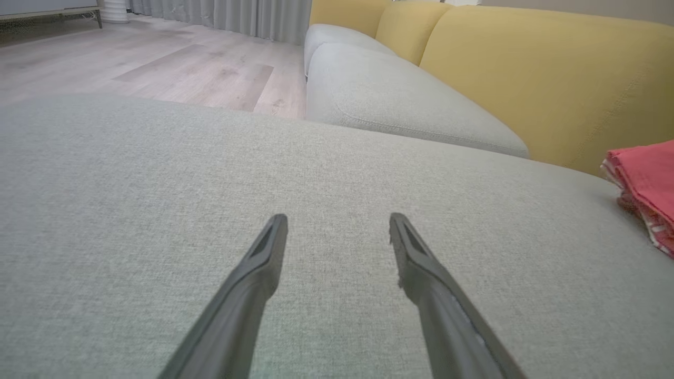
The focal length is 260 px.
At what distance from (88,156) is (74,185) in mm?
42

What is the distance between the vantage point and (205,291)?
13.9 cm

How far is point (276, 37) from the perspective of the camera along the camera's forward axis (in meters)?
3.136

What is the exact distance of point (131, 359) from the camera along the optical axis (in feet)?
0.361

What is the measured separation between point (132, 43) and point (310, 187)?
2.477 meters

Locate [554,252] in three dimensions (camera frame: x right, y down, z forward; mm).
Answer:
(195, 47, 224)

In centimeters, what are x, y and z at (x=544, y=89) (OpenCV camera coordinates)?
(57.3, -30.8, 68.6)

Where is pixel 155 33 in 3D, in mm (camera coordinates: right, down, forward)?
(-1610, -1479, 2190)

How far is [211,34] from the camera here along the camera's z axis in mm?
2635

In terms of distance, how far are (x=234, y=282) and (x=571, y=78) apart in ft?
2.918

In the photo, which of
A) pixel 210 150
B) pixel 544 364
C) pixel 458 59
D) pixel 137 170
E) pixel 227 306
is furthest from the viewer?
pixel 458 59

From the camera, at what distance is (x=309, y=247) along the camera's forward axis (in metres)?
0.176

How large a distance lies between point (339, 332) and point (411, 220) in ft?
0.374

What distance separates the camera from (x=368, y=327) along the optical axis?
0.470 feet

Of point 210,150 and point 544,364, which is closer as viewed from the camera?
point 544,364

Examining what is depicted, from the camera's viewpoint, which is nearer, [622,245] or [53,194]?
[53,194]

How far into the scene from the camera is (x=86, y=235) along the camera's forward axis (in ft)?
0.489

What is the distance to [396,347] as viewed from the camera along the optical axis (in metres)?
0.138

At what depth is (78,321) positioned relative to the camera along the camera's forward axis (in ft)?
0.379

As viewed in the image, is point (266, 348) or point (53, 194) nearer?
point (266, 348)

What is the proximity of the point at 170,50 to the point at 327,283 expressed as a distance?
2.407 meters

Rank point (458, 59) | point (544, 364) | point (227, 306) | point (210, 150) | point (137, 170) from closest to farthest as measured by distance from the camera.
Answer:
point (227, 306), point (544, 364), point (137, 170), point (210, 150), point (458, 59)

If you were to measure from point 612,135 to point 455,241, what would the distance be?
0.670 metres
